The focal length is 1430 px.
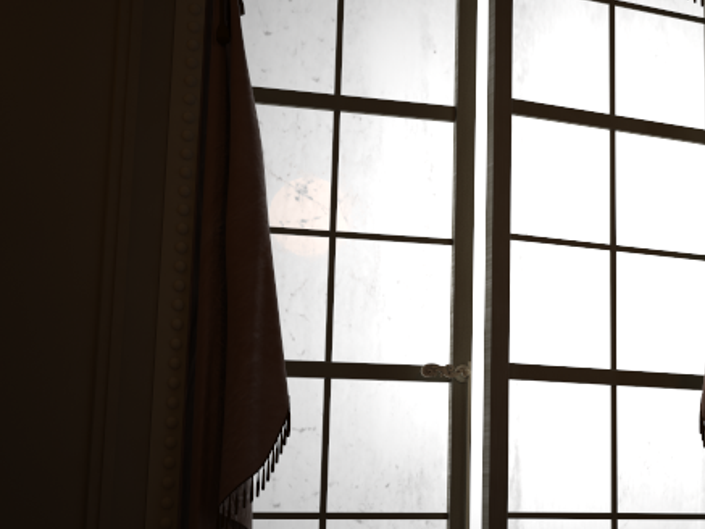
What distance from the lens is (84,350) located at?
287 cm

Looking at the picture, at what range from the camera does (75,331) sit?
2.87m

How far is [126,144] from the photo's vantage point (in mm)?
2946

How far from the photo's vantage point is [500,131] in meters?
3.29

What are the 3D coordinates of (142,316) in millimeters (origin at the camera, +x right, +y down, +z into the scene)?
(-404, 103, 2927)

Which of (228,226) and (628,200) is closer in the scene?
(228,226)

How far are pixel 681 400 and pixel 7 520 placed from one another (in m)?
1.53

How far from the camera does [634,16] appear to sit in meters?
3.50

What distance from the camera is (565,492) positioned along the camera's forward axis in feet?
10.5

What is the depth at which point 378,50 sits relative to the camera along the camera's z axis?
11.2 feet

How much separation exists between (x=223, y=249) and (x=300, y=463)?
55 cm

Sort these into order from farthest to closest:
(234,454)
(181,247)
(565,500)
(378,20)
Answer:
(378,20) → (565,500) → (181,247) → (234,454)

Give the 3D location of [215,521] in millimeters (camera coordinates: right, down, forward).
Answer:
(-257, 494, 2841)

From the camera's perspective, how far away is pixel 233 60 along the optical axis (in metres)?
3.01

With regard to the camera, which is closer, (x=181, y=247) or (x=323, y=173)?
(x=181, y=247)

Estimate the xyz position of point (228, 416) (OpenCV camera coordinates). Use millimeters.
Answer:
(-231, 290, 2810)

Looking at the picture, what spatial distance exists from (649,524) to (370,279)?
0.86 metres

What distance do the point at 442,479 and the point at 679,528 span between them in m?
0.58

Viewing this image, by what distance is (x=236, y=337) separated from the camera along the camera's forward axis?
284 cm

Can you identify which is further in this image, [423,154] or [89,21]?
[423,154]

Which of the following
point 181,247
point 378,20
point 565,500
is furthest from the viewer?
point 378,20

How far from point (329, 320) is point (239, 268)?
0.45 m

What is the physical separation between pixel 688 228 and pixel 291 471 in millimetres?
1119
